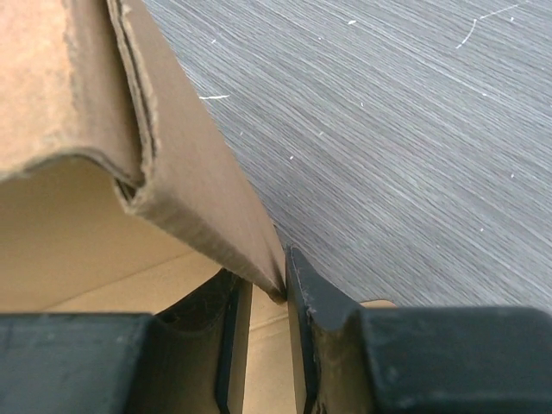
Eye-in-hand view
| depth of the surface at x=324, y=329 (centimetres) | 4 |
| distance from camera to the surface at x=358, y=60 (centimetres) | 25 |
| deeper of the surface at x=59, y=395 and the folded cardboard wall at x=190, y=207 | folded cardboard wall at x=190, y=207 |
